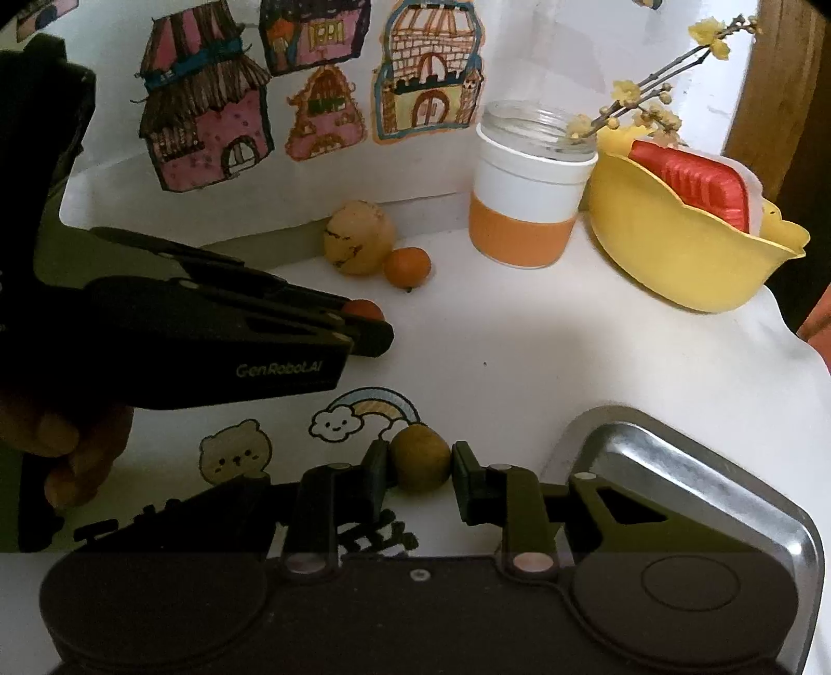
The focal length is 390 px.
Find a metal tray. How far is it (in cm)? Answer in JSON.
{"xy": [727, 477], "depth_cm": 15.5}
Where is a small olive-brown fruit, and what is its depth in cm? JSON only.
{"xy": [420, 463], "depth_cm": 13.2}
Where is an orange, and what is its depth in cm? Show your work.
Position in the image: (407, 268)
Edges: (390, 284), (423, 251)
Size in pixels = √((423 - 390)² + (284 - 251)²) = 47 px
Physical size ≈ 3.0 cm
Depth = focal length × physical size / size in pixels = 390 × 3.0 / 47 = 24.9 cm
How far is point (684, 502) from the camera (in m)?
0.161
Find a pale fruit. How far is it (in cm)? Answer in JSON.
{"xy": [359, 238], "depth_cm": 23.0}
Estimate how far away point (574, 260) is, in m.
0.293
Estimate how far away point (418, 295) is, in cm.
25.2
